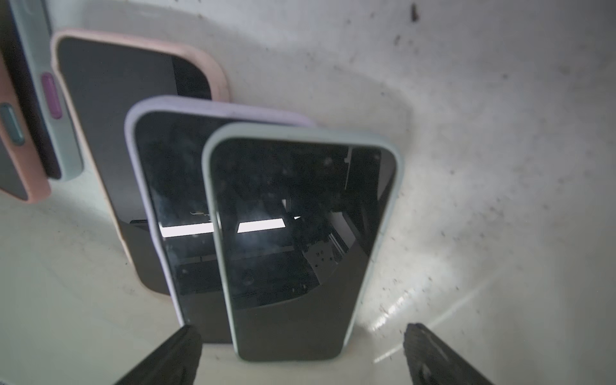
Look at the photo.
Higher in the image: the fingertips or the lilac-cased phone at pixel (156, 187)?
the lilac-cased phone at pixel (156, 187)
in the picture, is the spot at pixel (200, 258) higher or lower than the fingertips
higher
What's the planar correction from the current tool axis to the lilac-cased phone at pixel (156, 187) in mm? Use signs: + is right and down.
[-65, -51]
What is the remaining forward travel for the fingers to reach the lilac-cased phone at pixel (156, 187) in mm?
23
